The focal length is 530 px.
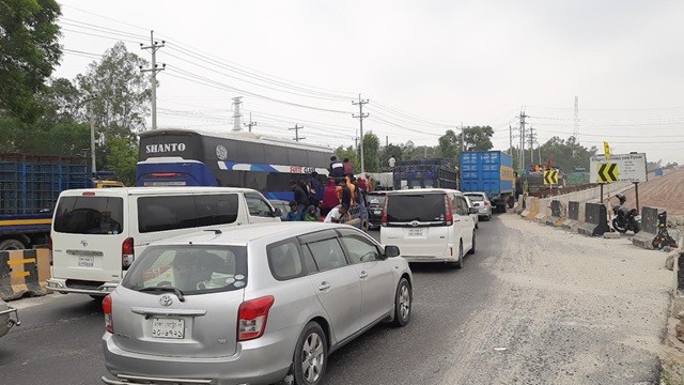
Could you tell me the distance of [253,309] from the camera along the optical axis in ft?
13.8

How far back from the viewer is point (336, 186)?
1689 centimetres

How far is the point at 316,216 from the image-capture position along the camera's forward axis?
16.5 m

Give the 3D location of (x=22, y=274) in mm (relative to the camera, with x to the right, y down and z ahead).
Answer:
(-5878, 1506, 9742)

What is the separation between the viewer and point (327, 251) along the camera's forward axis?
5516mm

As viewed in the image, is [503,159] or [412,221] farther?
[503,159]

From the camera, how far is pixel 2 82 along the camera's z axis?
1683cm

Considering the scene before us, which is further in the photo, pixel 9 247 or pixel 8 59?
pixel 8 59

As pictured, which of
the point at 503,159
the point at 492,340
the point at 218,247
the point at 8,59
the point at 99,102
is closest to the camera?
the point at 218,247

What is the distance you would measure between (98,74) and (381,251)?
59.1m

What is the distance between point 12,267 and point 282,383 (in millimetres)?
7397

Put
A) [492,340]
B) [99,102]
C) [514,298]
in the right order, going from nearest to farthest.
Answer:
[492,340] < [514,298] < [99,102]

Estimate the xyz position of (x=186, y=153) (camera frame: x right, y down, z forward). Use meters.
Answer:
(-4.91, -1.23, 16.69)

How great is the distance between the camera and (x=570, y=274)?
35.8 feet

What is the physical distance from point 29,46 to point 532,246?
56.0 ft

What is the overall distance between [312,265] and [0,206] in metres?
11.7

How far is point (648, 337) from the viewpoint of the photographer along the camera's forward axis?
21.0ft

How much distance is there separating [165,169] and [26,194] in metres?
4.03

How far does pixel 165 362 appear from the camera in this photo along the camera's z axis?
4.28 meters

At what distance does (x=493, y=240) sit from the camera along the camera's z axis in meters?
17.5

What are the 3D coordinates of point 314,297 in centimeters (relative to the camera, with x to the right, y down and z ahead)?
(-25, 97, 486)

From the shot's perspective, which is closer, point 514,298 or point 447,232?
point 514,298

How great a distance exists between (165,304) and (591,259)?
38.0ft
